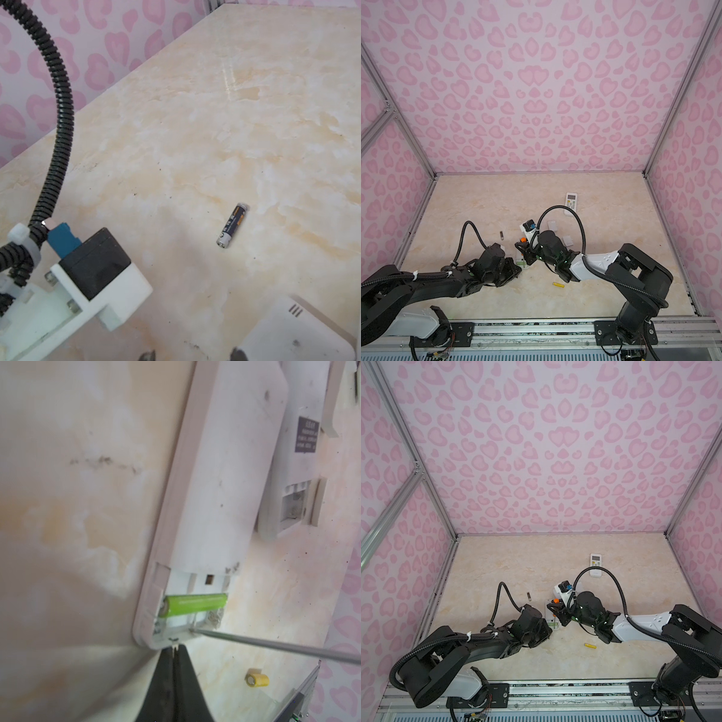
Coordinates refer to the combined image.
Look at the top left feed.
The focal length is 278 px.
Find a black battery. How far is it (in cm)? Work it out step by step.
Location: (232, 225)
Opposite edges: (220, 246), (244, 204)
Span in the image = √((244 − 220)² + (246 − 204)²) = 48 px
Physical span ≈ 4.4 cm
Distance = focal length × physical span / span in the image = 278 × 4.4 / 48 = 25.5 cm
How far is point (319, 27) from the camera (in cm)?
41.1
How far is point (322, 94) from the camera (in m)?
0.32
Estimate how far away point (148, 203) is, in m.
0.30
